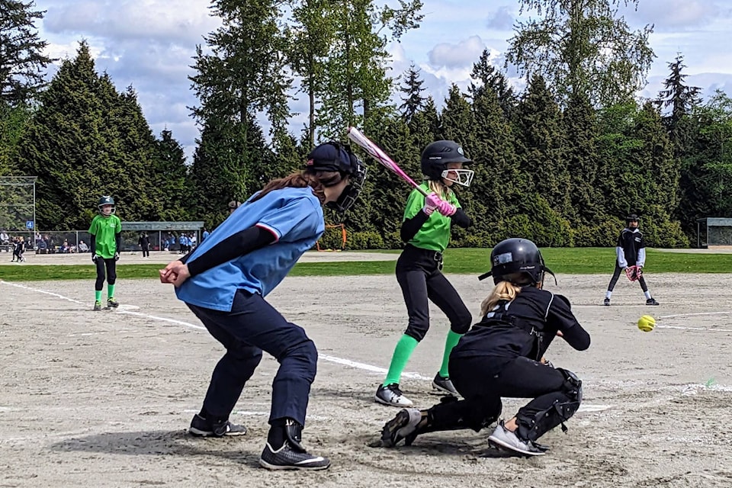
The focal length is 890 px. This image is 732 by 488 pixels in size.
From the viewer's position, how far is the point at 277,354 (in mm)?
4914

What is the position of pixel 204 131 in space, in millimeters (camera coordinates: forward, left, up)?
(64688, 11740, 8187)

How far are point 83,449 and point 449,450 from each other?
2.14 metres

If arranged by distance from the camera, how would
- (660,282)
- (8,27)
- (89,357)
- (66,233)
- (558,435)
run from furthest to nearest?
1. (8,27)
2. (66,233)
3. (660,282)
4. (89,357)
5. (558,435)

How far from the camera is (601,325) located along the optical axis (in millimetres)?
12758

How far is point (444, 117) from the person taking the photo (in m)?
65.4

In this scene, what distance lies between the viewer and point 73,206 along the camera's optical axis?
5997cm

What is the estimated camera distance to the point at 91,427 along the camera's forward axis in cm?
582

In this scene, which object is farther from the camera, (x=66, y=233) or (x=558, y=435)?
(x=66, y=233)

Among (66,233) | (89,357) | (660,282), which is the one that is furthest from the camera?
(66,233)

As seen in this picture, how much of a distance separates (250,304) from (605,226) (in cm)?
6317

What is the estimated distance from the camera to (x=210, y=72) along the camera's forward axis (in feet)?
200

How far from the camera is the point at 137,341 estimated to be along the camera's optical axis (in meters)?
10.8

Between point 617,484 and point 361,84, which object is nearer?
point 617,484

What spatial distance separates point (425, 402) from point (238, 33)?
5551 centimetres

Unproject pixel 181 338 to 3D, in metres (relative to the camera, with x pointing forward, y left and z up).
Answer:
(10.90, 2.27, -1.16)

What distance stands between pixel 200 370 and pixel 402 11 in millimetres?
52206

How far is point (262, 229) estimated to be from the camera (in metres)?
4.68

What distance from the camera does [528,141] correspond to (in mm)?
66438

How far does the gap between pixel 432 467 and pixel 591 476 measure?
0.84m

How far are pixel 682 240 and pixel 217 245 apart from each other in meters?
65.9

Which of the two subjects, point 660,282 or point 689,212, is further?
point 689,212

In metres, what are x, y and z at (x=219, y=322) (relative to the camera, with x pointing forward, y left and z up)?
(4.86, 0.80, -0.43)
